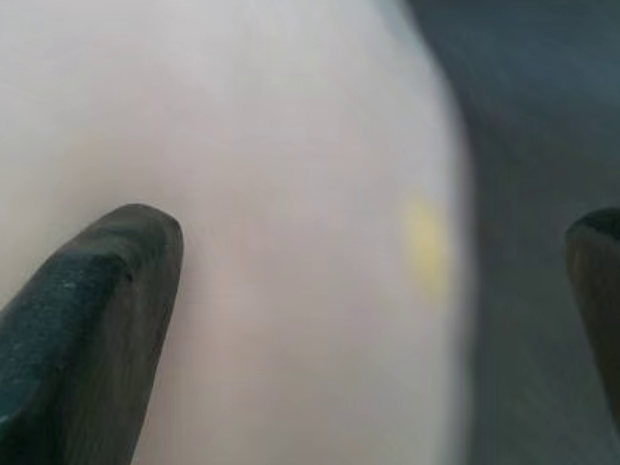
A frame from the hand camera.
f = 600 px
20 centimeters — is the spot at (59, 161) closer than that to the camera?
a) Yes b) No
a)

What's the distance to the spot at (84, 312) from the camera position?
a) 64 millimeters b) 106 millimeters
a)

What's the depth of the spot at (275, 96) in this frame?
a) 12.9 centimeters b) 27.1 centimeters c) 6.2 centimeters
a)

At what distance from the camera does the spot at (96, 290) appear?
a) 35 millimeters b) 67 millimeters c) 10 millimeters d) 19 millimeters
b)

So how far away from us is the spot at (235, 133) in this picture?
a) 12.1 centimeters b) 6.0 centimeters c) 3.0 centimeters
a)

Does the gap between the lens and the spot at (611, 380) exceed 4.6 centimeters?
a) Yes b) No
a)

